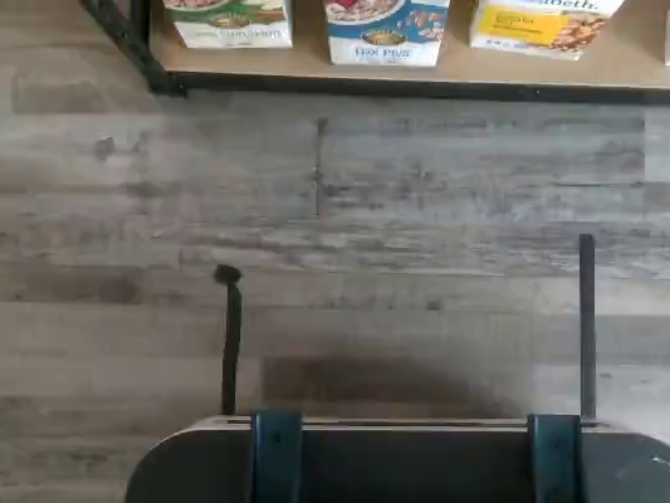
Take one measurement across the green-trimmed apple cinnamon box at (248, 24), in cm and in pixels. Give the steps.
Real span ≈ 12.7 cm
Endpoints: (175, 24), (291, 24)
Apparent span = 291 - 175 = 116 px
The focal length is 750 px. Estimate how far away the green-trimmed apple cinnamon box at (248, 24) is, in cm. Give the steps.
Depth = focal length × real span / apparent span = 750 × 12.7 / 116 = 82.1 cm
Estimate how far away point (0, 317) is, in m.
1.001
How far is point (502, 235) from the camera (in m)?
0.985
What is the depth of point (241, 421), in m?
0.703
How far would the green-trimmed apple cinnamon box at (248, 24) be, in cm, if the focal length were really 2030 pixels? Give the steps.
Depth = focal length × real span / apparent span = 2030 × 12.7 / 116 = 222.2 cm
